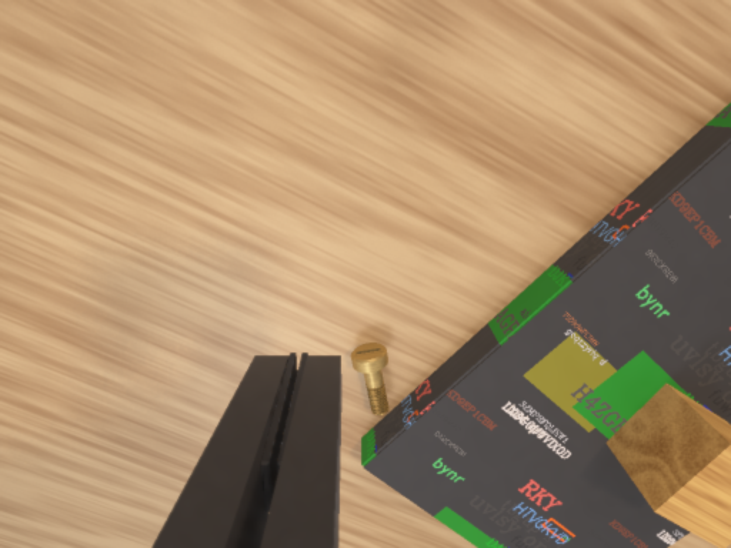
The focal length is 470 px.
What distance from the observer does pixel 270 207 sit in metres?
0.18

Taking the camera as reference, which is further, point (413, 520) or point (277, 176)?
point (413, 520)

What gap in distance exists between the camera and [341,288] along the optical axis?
191 millimetres

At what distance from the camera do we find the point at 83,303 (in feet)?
0.63

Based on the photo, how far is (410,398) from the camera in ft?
0.68

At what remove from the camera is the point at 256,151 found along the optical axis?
171 millimetres

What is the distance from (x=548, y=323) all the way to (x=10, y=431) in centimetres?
24.2

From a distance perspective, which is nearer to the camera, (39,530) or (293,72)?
(293,72)

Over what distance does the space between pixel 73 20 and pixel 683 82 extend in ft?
0.69

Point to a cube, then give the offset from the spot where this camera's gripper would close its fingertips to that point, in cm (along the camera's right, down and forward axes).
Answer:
[680, 463], offset (12.5, 4.6, 6.7)

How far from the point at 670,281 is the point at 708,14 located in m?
0.09

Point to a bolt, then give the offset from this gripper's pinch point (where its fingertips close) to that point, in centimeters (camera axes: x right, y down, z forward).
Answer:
(371,366), offset (1.6, 1.6, 8.8)

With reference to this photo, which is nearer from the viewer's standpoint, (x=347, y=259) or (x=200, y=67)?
(x=200, y=67)

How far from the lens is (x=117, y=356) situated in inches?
7.92

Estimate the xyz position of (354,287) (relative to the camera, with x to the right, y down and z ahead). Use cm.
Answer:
(-0.4, 0.6, 19.1)

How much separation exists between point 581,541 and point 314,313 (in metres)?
0.17

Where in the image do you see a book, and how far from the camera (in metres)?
(578, 373), 0.185 metres

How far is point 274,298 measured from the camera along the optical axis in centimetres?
19.2

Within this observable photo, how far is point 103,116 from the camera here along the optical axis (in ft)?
0.55

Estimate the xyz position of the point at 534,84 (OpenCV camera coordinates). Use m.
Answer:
(0.059, -0.066, 0.164)
